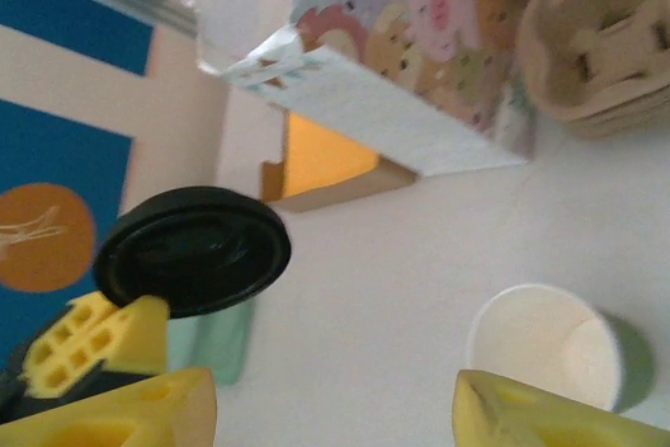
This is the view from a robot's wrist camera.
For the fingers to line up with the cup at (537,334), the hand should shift 0.137 metres right.
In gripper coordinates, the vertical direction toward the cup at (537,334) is down.
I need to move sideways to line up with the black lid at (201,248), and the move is 0.063 metres left.
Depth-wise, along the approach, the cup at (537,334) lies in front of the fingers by 0.193 metres.
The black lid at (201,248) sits 0.238 metres from the camera.
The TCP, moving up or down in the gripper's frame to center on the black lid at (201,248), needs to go 0.049 metres down.
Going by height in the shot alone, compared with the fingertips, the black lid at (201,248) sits higher.
